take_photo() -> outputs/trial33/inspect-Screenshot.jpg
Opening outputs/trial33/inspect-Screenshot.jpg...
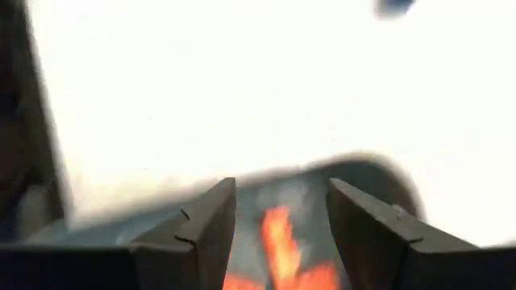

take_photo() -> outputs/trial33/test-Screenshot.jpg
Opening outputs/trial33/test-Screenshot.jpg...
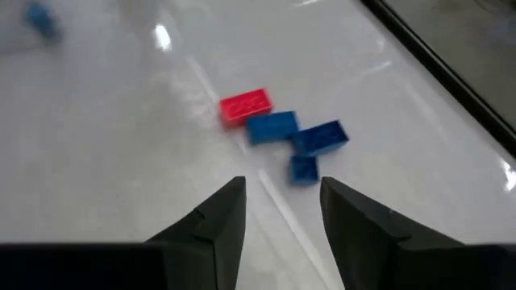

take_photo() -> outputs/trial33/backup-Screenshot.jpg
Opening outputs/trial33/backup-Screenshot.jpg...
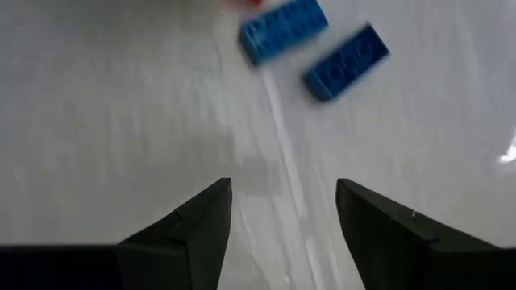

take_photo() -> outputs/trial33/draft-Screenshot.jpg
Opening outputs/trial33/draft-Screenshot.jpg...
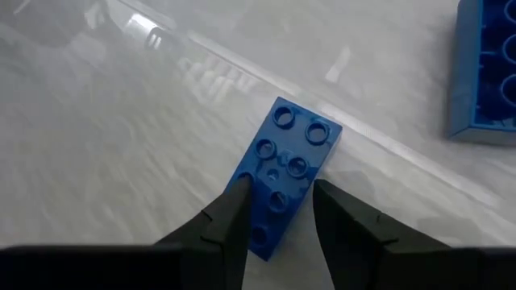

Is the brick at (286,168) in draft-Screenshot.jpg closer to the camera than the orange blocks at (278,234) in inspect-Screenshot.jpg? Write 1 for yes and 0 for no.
1
